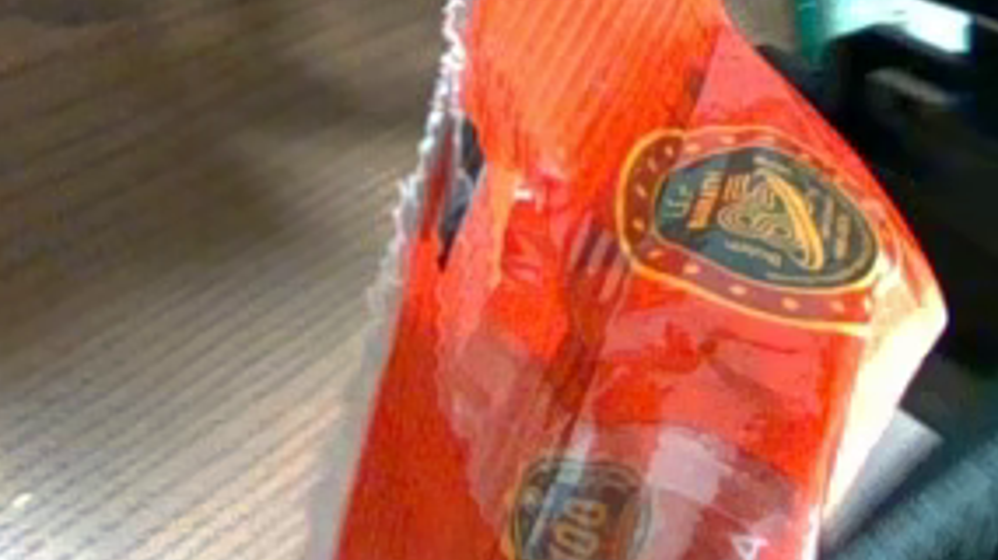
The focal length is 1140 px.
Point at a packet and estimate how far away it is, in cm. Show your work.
Location: (667, 306)
Edges: (381, 335), (843, 453)
Apparent span = sqrt((843 - 381)^2 + (453 - 335)^2) = 477 px
Physical span: about 3.5 cm
Depth = focal length * physical span / apparent span = 1140 * 3.5 / 477 = 8.4 cm
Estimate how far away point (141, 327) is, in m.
0.211
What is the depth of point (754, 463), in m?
0.080
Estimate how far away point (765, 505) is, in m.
0.078
